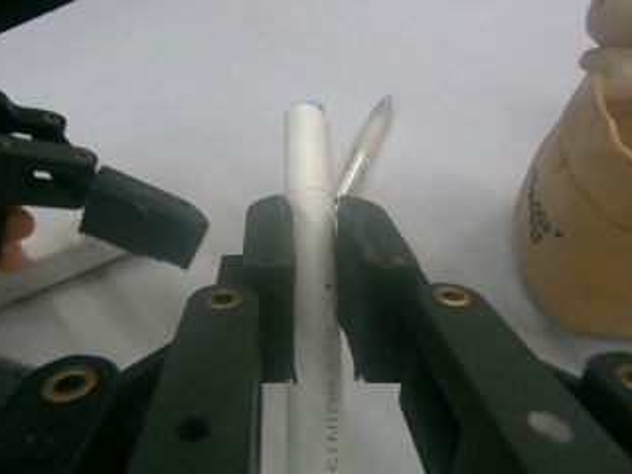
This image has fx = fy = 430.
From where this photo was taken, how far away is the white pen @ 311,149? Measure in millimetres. 101 mm.
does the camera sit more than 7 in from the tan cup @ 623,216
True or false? False
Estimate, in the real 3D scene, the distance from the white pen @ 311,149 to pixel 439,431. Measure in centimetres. About 6.4 cm, straight-line.
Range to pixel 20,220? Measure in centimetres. Somewhere near 12.8 cm.
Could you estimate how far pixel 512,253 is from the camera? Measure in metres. 0.188 m from the camera.
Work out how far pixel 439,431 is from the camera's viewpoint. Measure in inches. 2.6 in or so.
